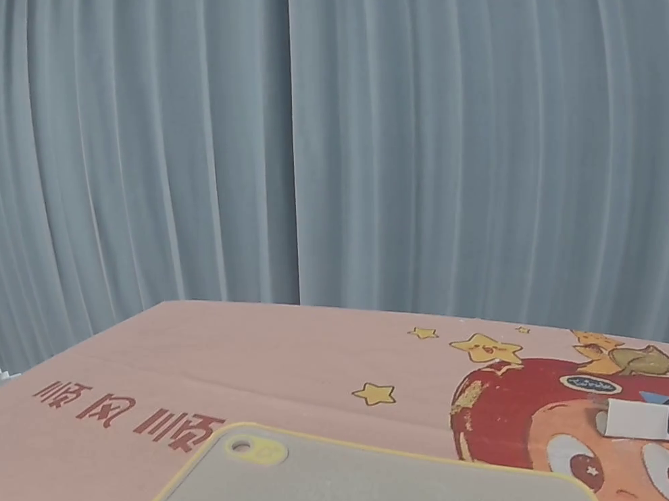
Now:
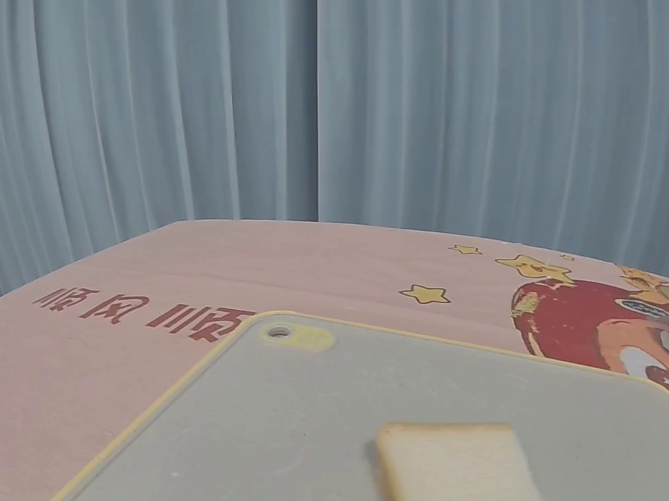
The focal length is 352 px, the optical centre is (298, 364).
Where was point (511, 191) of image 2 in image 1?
[480, 250]
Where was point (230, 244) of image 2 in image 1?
[209, 335]
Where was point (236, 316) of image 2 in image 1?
[208, 424]
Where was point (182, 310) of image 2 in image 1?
[163, 415]
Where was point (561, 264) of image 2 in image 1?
[514, 340]
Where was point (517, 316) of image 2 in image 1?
[455, 413]
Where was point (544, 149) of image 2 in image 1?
[511, 208]
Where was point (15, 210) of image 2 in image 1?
[11, 268]
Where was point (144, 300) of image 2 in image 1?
[131, 401]
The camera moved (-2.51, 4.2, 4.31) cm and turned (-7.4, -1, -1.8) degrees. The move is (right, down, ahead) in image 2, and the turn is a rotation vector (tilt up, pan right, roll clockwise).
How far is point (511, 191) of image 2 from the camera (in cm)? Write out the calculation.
Same point in image 1: (480, 250)
Lens distortion: too large to triangulate
Depth by eye ≈ 73.2 cm
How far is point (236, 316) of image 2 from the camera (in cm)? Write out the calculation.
Same point in image 1: (208, 424)
Lens distortion: small
Without the rotation = (208, 424) rotated by (7.4, 1, 1.8) degrees = (215, 375)
Disparity in y = 375 - 316 = 59 px
Pixels from centre = 375 - 364 = 11 px
Depth = (focal length × move down - pixels from centre × move ahead) / disparity = (352 × 4.2 - 11 × 4.31) / 59 = (1478.4 - 47.41) / 59 = 1430.99 / 59 = 24.3 cm
